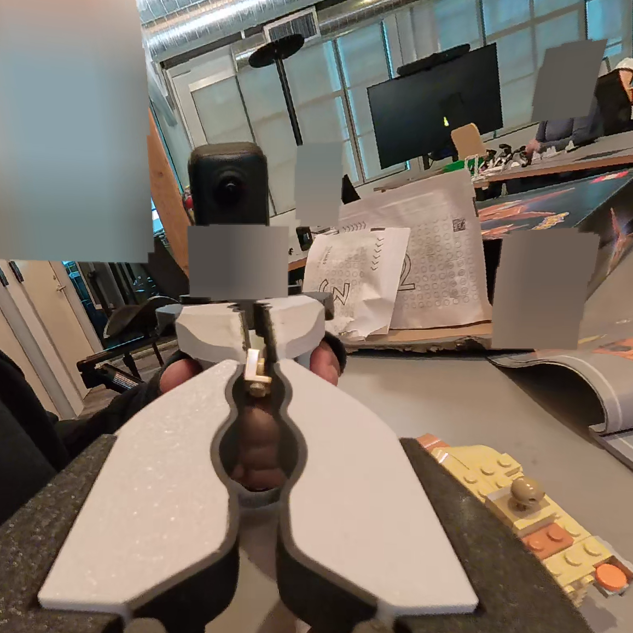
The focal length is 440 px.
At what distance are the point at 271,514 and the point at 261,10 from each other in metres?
5.866

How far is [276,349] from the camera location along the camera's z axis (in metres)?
0.147

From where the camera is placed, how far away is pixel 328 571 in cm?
6.3

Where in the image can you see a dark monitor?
(433, 105)

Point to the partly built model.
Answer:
(530, 520)

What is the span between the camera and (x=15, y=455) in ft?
0.722

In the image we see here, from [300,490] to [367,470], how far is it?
0.015 m

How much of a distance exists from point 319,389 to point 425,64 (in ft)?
20.925

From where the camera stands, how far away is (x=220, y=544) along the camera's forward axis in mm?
64

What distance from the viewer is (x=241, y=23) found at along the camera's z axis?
17.090ft

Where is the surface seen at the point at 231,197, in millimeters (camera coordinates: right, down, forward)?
(-50, -64, 262)

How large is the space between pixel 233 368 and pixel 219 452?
0.111 ft

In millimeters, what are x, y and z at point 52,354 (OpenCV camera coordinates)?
(-1982, 290, 3063)

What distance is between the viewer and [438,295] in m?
0.473

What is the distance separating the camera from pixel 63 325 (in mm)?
3623

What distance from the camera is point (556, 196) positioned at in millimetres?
586
